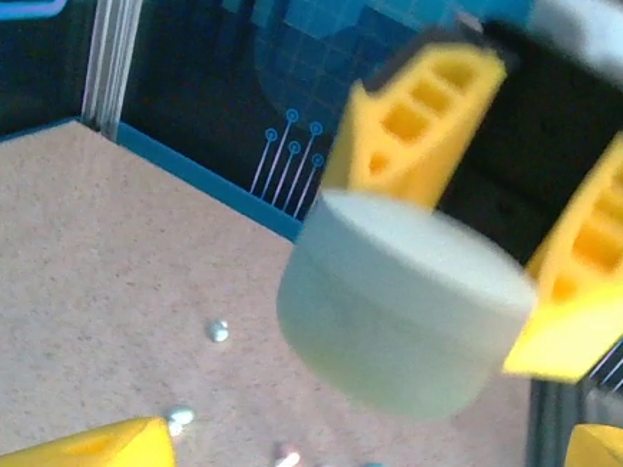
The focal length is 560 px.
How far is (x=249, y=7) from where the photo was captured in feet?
2.340

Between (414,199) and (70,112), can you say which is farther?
(70,112)

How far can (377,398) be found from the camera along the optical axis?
80 millimetres

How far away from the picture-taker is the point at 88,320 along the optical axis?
1.723 feet

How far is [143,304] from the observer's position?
0.564 meters

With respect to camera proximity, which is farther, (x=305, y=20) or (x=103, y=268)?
(x=305, y=20)

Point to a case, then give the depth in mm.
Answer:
(404,307), 73 mm

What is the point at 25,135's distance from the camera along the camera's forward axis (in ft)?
2.404

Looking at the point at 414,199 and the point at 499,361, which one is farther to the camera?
the point at 414,199

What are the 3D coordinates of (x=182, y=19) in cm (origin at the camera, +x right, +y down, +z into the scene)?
(-16.8, -28.2, 75.7)

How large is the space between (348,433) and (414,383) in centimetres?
46.8

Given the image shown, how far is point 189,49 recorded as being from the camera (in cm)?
77.0

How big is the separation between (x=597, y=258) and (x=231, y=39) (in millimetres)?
694

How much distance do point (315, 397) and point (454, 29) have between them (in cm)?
44.0

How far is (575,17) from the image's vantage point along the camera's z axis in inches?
6.34

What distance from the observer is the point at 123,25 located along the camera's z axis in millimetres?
773

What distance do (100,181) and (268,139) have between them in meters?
0.220

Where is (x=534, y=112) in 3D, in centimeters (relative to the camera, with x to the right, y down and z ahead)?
(6.7, -3.7, 16.4)
